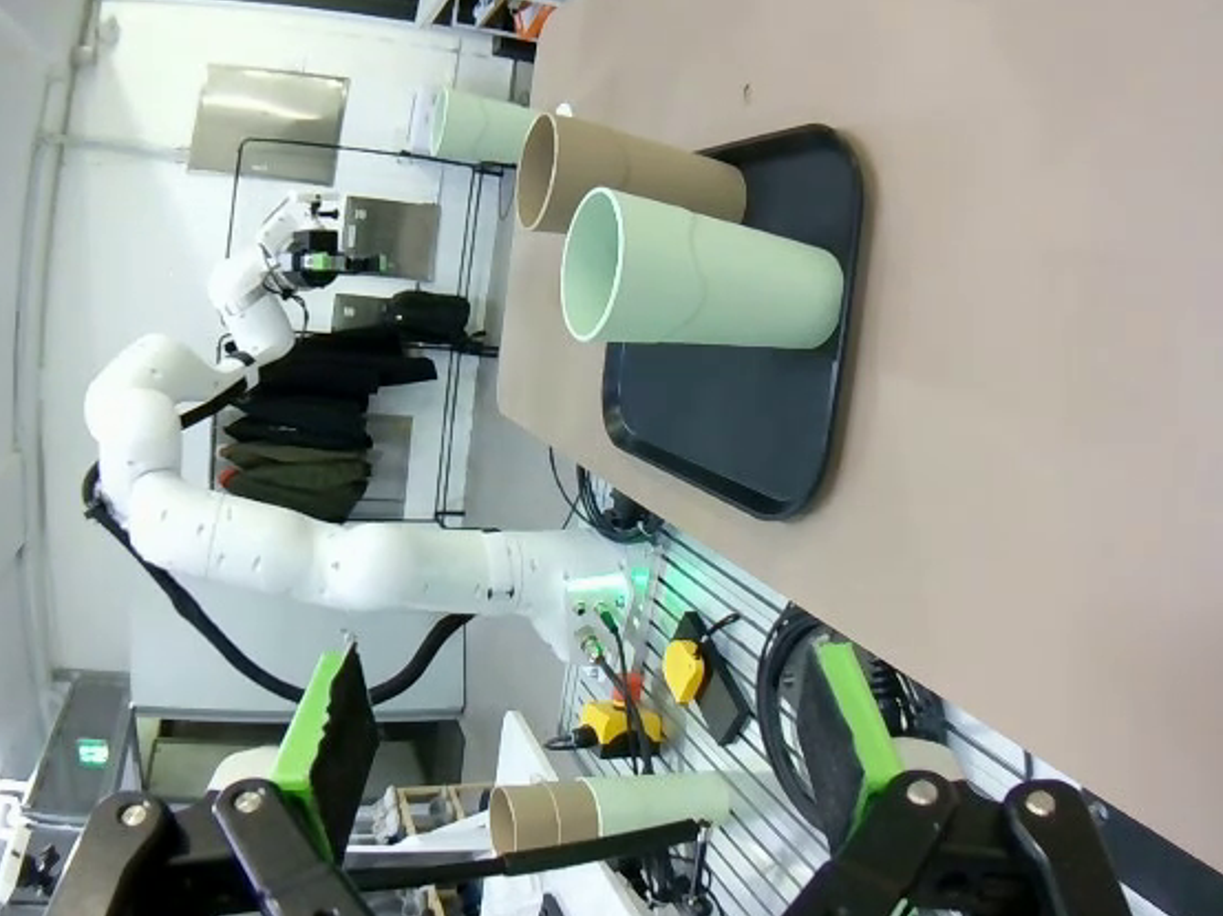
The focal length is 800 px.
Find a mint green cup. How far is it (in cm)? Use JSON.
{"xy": [656, 272], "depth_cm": 41.0}
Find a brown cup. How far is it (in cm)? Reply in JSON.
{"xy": [572, 157], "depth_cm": 50.9}
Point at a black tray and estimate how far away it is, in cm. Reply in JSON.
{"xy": [729, 418], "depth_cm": 59.3}
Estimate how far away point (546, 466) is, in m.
3.380
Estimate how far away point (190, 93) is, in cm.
362.2
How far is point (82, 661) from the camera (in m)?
3.839
